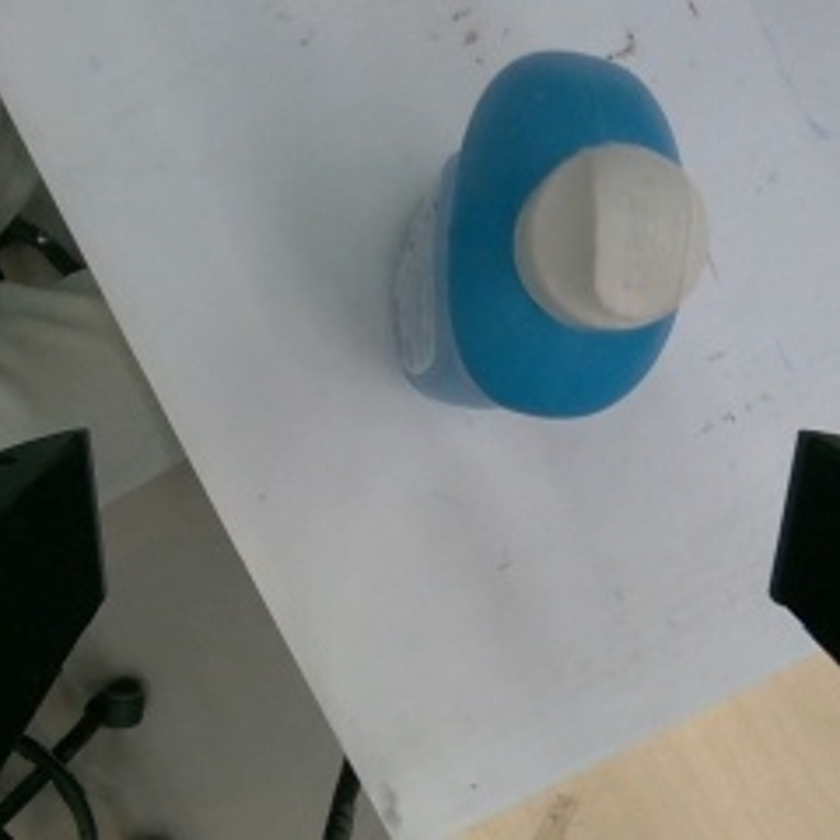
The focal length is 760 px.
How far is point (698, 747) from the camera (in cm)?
35.8
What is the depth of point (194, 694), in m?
1.03
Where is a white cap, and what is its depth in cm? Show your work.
Pixel: (610, 222)
Opposite edges: (516, 236), (705, 236)
Size in the image = 705 - 516 = 189 px
Actual size ≈ 3.3 cm
Depth = focal length × actual size / size in the image = 760 × 3.3 / 189 = 13.3 cm
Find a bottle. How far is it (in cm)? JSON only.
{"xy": [554, 250], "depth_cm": 13.5}
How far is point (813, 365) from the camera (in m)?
0.33
